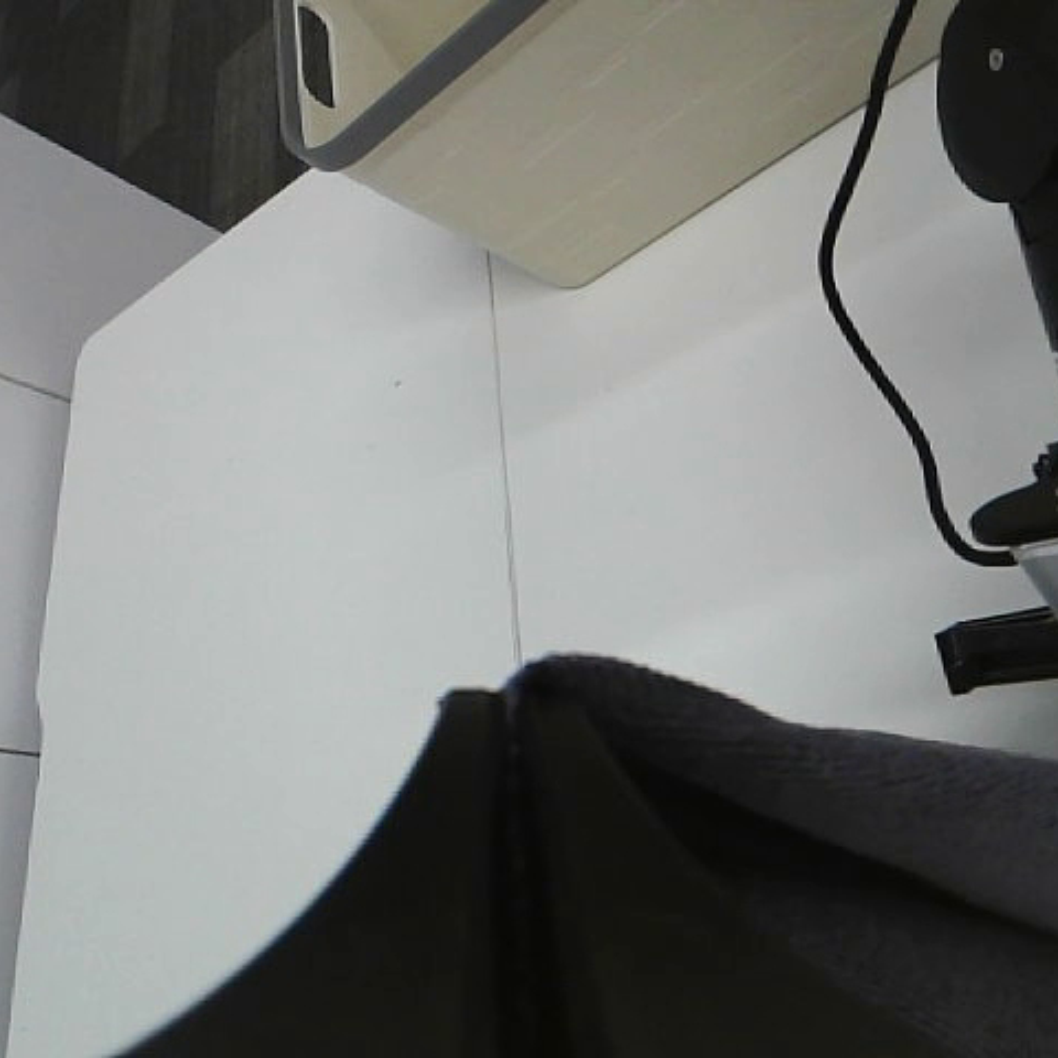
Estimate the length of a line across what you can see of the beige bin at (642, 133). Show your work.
Actual size ~ 28.8 cm
Edge pixels: (287, 144), (801, 144)
Size in the image = 801 - 287 = 514 px
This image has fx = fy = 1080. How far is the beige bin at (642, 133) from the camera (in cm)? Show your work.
Depth = focal length * actual size / size in the image = 1080 * 28.8 / 514 = 60.5 cm
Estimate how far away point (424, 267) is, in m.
0.838
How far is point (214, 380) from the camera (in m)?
1.005
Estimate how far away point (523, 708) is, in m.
0.110
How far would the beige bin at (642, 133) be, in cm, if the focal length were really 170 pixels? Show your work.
Depth = focal length * actual size / size in the image = 170 * 28.8 / 514 = 9.5 cm
